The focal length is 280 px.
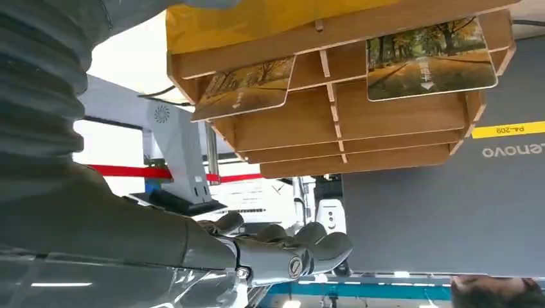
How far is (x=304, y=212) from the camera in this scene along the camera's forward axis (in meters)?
2.35
